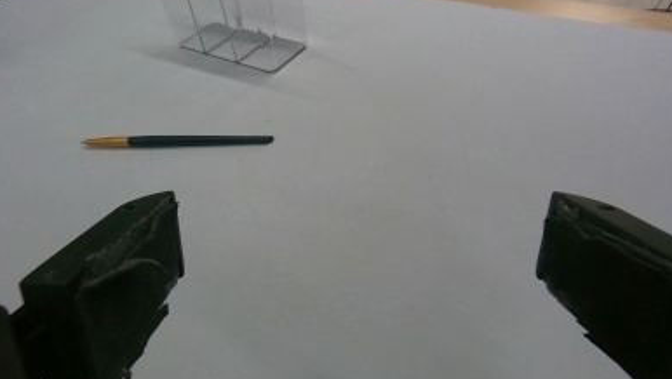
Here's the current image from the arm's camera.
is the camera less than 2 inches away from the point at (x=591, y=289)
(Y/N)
N.
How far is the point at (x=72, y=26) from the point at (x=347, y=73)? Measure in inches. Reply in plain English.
The direct distance between the point at (x=72, y=26) and the point at (x=347, y=73) works out to 13.5 inches.
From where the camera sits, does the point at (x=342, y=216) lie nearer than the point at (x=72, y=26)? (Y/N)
Y.
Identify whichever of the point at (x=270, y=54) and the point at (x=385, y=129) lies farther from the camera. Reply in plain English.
Measured from the camera, the farther of the point at (x=270, y=54) and the point at (x=385, y=129) is the point at (x=270, y=54).
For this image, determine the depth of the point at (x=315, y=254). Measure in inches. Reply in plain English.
The distance between the lens and the point at (x=315, y=254) is 8.3 inches.
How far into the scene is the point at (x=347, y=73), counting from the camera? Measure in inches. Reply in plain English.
Seen from the camera, the point at (x=347, y=73) lies at a depth of 13.1 inches.
